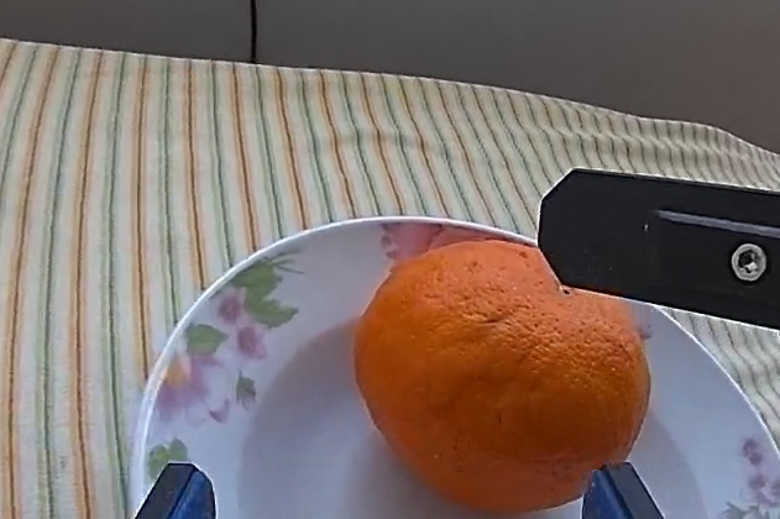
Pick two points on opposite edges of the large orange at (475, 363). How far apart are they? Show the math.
Real size ≈ 7.0 cm
Opposite edges: (373, 299), (624, 456)
Size in the image = √((624 − 373)² + (456 − 299)²) = 296 px
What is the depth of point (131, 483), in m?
0.141
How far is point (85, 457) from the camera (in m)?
0.175
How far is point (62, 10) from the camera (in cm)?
40.1
